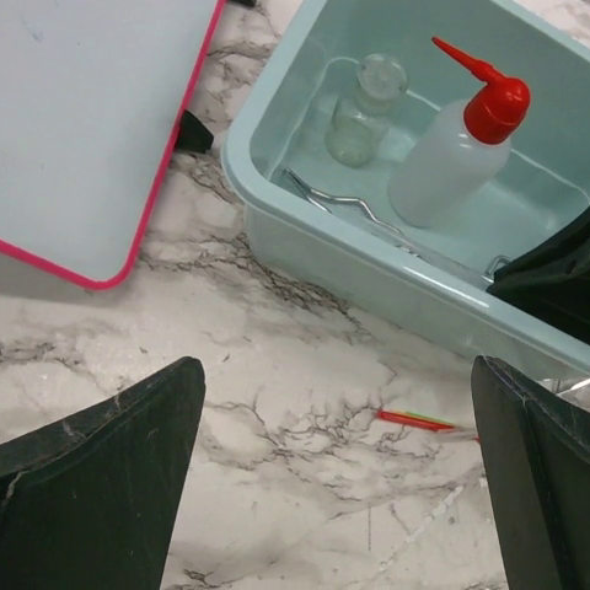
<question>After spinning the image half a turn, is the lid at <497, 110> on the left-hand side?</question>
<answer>yes</answer>
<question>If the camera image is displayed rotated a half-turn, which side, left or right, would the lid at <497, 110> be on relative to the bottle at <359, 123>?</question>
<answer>left</answer>
